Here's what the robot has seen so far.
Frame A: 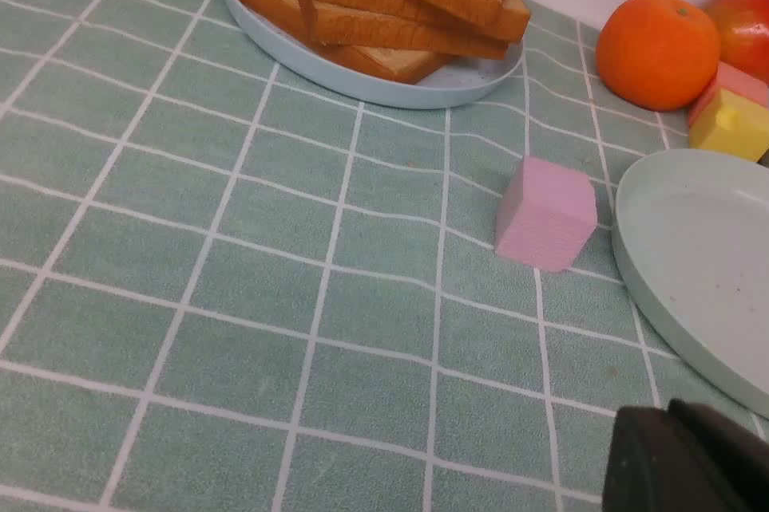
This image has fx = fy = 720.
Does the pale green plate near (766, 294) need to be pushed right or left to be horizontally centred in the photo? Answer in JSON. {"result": "left"}
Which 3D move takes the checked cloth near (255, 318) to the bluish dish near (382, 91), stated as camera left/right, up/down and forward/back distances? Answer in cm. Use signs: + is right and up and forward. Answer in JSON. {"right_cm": 4.4, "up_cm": 11.0, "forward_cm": 11.9}
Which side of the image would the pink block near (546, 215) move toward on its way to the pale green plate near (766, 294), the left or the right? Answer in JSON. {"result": "right"}
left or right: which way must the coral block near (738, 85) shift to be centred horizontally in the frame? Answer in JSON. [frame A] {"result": "left"}
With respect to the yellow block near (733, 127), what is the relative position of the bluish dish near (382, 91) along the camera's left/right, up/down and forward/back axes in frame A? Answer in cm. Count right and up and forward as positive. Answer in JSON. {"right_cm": -20.4, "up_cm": 0.8, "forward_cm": -5.3}
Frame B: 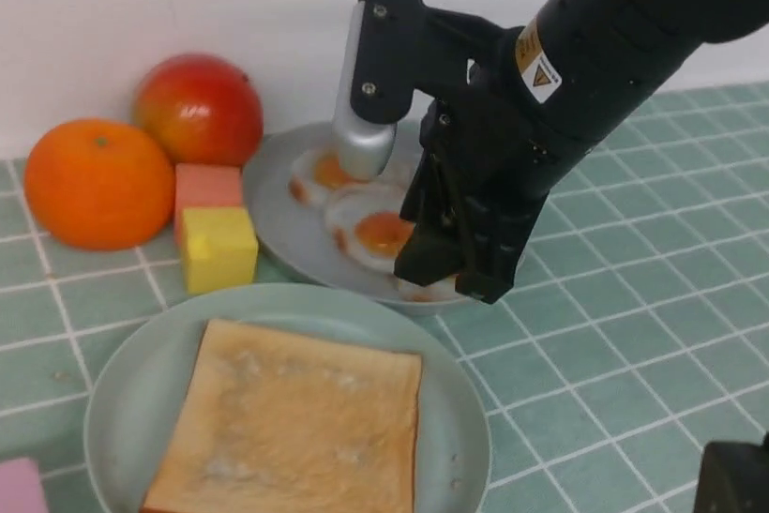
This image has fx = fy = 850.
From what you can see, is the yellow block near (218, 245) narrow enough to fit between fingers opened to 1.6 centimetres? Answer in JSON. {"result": false}
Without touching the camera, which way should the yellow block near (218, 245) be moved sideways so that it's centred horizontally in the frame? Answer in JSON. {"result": "right"}
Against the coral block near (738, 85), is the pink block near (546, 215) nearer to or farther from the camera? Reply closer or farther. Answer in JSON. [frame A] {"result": "closer"}
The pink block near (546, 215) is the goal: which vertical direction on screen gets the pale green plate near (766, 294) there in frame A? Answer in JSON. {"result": "up"}
